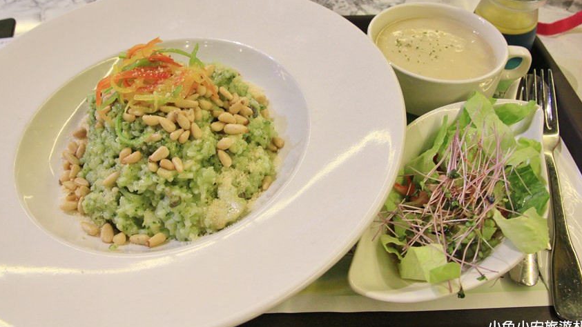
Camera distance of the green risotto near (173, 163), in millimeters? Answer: 357 mm
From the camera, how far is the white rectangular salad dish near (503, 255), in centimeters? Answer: 31.3 cm
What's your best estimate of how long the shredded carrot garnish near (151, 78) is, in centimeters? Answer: 8.1 cm
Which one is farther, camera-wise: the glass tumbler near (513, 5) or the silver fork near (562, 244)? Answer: the glass tumbler
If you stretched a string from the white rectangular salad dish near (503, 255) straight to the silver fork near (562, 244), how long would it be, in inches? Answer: 2.2 in
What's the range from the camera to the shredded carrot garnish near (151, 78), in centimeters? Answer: 37.6 cm
